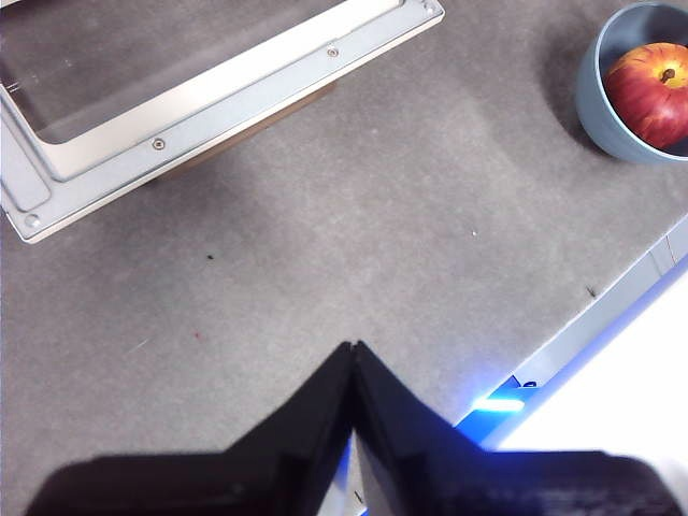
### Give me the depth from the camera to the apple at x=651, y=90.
Close to 348 millimeters.

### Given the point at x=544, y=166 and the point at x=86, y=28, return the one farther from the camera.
The point at x=544, y=166 is the more distant one.

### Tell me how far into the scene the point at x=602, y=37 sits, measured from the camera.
I'd estimate 345 millimeters.

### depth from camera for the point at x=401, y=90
The point at x=401, y=90 sits about 364 millimeters away.

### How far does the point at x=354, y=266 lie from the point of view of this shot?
Close to 332 millimeters.

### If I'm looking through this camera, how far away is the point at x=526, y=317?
Approximately 350 millimeters.

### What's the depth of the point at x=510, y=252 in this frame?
358 millimeters.

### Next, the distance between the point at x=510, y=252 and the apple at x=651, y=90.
approx 151 millimeters

